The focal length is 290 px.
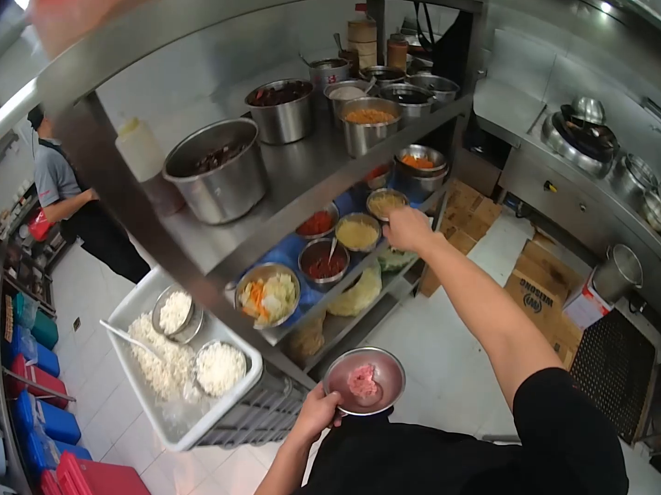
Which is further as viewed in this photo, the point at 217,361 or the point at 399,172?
the point at 399,172

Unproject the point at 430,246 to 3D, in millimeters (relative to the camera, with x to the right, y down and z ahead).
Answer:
(172, -3, 471)

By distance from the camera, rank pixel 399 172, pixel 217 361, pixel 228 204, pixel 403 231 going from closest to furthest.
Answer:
pixel 228 204
pixel 403 231
pixel 217 361
pixel 399 172

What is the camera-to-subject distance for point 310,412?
423 mm

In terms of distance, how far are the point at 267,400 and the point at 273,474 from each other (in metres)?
0.369

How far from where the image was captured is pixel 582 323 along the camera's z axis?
3.656 feet

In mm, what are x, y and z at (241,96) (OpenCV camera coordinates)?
(-218, -364, 589)

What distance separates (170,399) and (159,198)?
56.5 centimetres

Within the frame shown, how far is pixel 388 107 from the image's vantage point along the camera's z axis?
1.626 feet

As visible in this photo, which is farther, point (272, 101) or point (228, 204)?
point (272, 101)

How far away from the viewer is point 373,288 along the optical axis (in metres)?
0.958

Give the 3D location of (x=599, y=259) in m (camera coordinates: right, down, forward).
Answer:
(1.428, 0.025, 1.008)

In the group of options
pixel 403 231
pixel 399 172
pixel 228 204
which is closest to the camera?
pixel 228 204

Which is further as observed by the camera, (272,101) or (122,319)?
(122,319)

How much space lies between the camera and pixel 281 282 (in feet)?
2.289

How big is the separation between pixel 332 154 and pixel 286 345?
594 millimetres

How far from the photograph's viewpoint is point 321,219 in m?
0.756

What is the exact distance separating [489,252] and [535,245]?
421mm

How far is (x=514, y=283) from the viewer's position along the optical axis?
4.667ft

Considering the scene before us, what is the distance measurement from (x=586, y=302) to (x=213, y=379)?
1752mm

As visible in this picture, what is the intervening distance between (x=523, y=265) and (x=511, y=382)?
1.544m

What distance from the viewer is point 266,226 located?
406 millimetres

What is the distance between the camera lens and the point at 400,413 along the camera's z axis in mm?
1070
